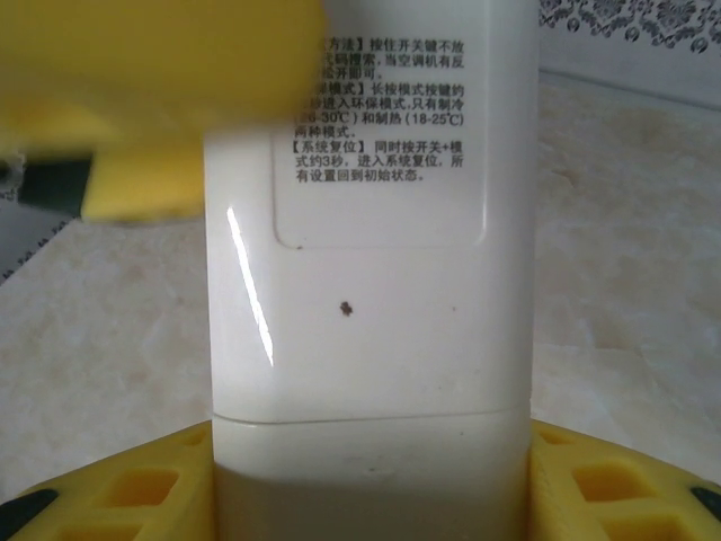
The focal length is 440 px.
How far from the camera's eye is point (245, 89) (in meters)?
0.048

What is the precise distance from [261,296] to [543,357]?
32.8 cm

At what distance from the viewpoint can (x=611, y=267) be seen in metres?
0.370

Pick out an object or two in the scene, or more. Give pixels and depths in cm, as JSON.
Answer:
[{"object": "white remote", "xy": [372, 317], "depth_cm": 6.8}]

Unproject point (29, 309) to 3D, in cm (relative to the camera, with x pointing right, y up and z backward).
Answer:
(-38.6, -4.0, -51.2)

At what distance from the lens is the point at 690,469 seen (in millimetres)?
288

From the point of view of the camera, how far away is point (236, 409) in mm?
69

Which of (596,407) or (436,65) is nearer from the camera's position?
(436,65)

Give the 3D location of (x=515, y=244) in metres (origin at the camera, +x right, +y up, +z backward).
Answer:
(0.024, 0.005, -0.070)

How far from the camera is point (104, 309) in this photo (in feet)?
1.587

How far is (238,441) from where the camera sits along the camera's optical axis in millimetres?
70

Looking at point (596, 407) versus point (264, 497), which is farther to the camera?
point (596, 407)

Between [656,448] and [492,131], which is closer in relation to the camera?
[492,131]

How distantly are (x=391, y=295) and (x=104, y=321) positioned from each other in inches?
19.59

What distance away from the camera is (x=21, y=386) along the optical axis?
1.496 feet

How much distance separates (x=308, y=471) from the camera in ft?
0.225

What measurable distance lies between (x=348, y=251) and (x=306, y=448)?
0.031 meters

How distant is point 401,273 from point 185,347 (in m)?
0.413
